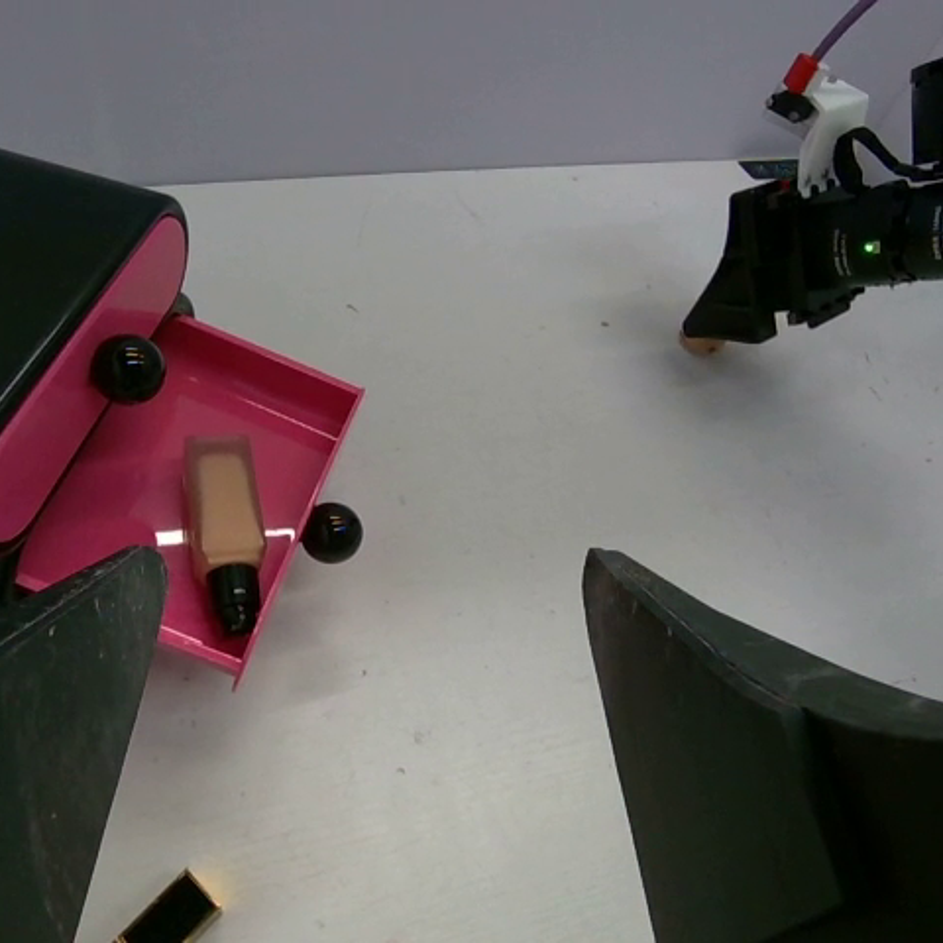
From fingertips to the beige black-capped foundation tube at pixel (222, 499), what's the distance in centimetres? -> 22.5
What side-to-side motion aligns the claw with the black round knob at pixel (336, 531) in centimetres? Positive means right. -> -2.5
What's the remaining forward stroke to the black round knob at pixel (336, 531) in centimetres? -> 13.3
